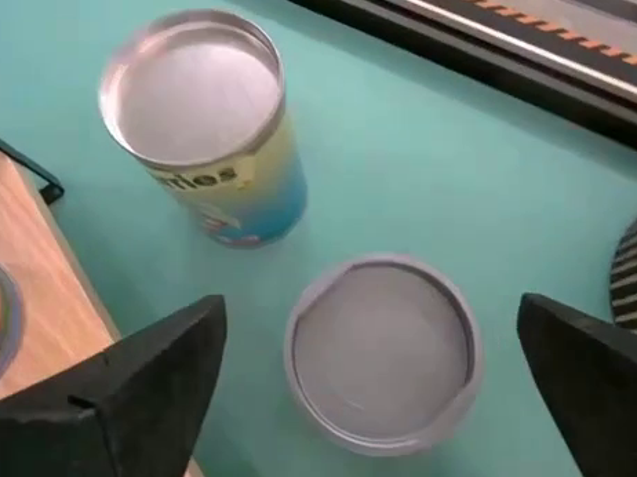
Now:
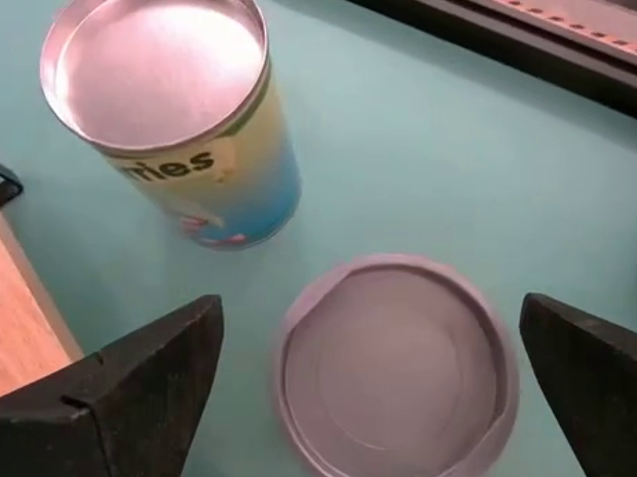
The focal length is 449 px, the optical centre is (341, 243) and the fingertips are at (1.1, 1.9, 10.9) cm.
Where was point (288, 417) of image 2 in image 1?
[298, 384]
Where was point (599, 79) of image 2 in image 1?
[571, 102]
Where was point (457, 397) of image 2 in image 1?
[434, 372]
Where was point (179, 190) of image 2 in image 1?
[206, 197]
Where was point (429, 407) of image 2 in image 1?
[411, 378]
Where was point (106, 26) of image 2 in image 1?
[152, 62]
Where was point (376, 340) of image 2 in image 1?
[371, 324]
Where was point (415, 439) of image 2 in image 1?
[401, 404]
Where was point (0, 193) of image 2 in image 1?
[47, 195]
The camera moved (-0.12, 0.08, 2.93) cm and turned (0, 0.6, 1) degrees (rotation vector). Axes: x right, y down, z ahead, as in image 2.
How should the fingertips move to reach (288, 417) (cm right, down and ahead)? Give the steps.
Match in image 1: (298, 384)
Lens distortion: small
Without the rotation = (298, 384) rotated by (0, -0.6, -1) degrees = (296, 385)
Shift in y = 385 - 417 = -32 px
Pixels from centre = 385 - 243 = 142 px
Depth = (focal length · move down - pixels from centre · move ahead) / shift = (449 · 0.08 - 142 · 2.93) / (-32) = (35.92 - 416.06) / (-32) = -380.14 / (-32) = 11.9 cm
Right of the camera = (x - centre x) · depth / focal length = (288 - 341) · 11.9 / 449 = -1.4 cm
Down from the camera = (y - centre y) · depth / focal length = (417 - 243) · 11.9 / 449 = 4.6 cm
From the fingertips = (right, down, depth) - fingertips = (-1.4, 4.6, 11.9) - (1.1, 1.9, 10.9) = (-2.5, 2.7, 1.0) cm
Between the fingers? no
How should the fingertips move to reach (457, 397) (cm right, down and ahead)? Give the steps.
Match in image 1: (434, 372)
Lens distortion: small
Without the rotation = (434, 372) rotated by (0, -0.6, -1) degrees = (431, 370)
Shift in y = 370 - 397 = -27 px
Pixels from centre = 370 - 243 = 127 px
Depth = (focal length · move down - pixels from centre · move ahead) / shift = (449 · 0.08 - 127 · 2.93) / (-27) = (35.92 - 372.11) / (-27) = -336.19 / (-27) = 12.5 cm
Right of the camera = (x - centre x) · depth / focal length = (457 - 341) · 12.5 / 449 = 3.2 cm
Down from the camera = (y - centre y) · depth / focal length = (397 - 243) · 12.5 / 449 = 4.3 cm
From the fingertips = (right, down, depth) - fingertips = (3.2, 4.3, 12.5) - (1.1, 1.9, 10.9) = (2.1, 2.4, 1.6) cm
Between the fingers? no
